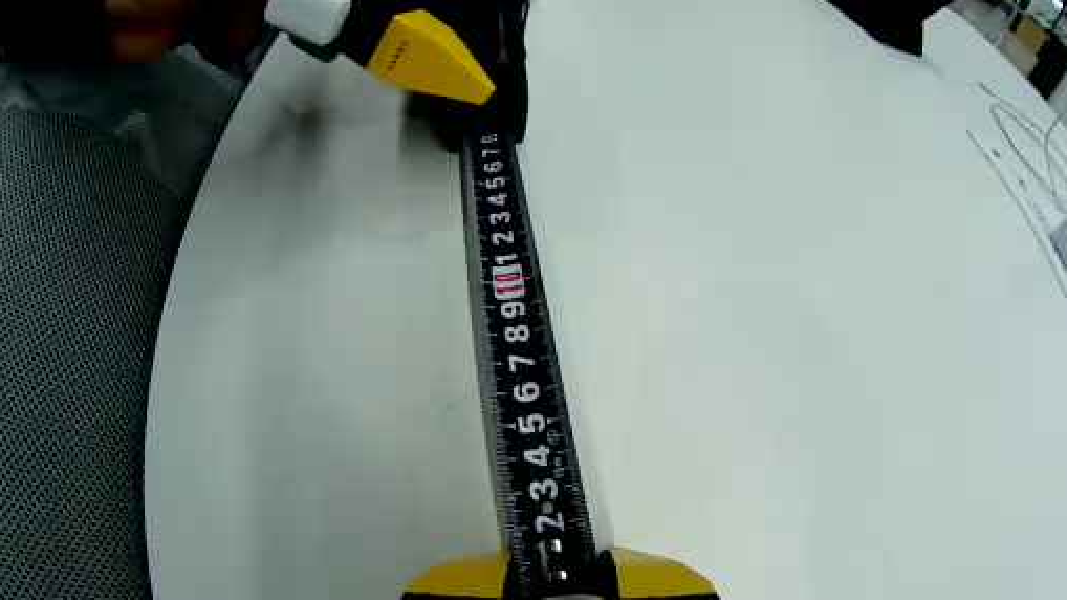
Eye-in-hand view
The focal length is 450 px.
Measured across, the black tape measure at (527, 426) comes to 1.0 inches.
